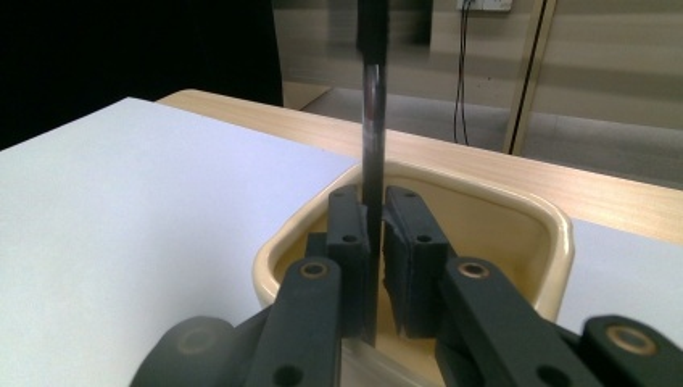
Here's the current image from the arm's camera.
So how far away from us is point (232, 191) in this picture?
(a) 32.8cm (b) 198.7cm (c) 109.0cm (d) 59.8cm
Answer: a
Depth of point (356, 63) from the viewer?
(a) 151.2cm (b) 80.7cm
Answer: a
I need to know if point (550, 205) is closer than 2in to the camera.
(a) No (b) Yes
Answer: a
